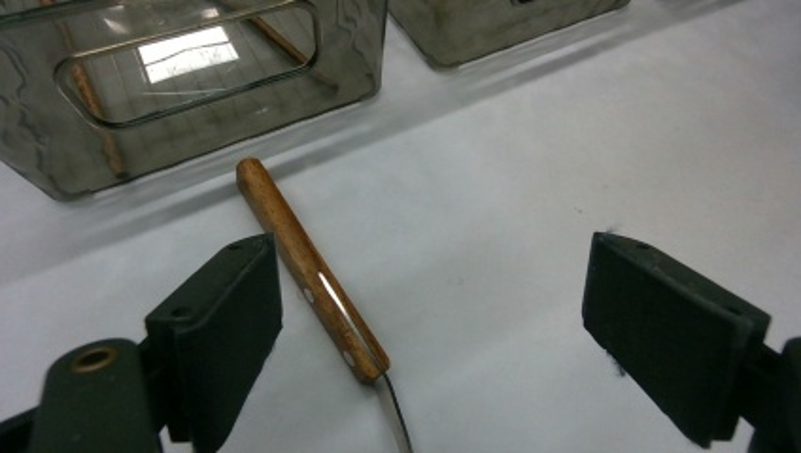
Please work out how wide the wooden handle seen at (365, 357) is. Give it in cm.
1.2

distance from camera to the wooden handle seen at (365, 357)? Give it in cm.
13.7

